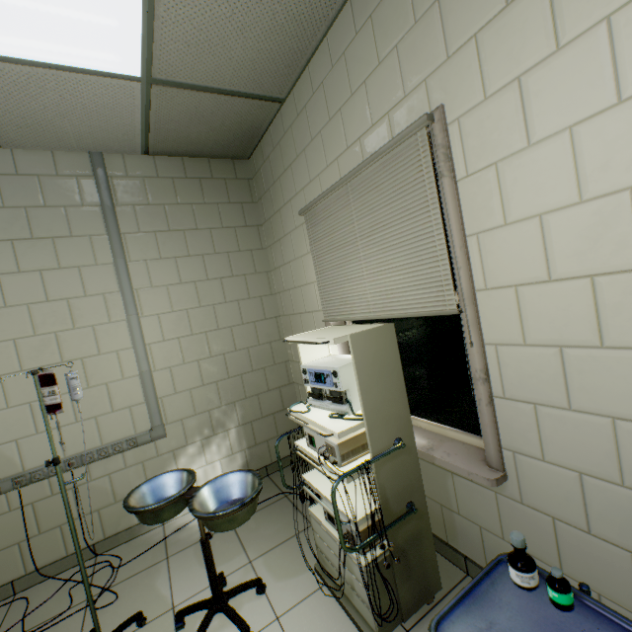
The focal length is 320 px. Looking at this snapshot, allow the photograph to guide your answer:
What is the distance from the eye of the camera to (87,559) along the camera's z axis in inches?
99.9

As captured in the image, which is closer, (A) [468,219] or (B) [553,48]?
(B) [553,48]

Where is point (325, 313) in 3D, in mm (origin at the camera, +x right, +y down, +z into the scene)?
(76, -20, 2555)

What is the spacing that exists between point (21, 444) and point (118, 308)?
3.99 feet

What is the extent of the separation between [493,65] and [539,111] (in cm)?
28

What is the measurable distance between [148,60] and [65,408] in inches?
101

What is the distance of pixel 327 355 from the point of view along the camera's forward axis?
206 cm

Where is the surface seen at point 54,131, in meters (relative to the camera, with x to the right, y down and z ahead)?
(-1.93, -1.36, 2.34)

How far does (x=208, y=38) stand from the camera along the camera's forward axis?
71.3 inches

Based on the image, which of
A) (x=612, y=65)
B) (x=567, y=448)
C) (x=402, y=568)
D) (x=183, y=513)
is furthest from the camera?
(x=183, y=513)

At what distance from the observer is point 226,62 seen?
2.01m

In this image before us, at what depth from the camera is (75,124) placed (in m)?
2.31

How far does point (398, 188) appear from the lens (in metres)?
1.66

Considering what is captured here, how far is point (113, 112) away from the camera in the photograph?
2.25m

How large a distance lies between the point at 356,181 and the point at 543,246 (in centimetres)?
111

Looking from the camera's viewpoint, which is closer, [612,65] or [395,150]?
[612,65]

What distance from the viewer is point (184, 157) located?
3.06m

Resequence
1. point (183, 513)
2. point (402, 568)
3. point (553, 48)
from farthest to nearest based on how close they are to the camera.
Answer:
point (183, 513), point (402, 568), point (553, 48)

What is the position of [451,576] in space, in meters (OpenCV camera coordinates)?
(0.78, 1.49, 1.81)

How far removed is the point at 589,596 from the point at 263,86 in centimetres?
304

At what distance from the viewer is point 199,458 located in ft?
9.84

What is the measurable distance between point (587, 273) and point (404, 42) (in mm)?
1337

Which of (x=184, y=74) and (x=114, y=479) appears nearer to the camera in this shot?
(x=184, y=74)
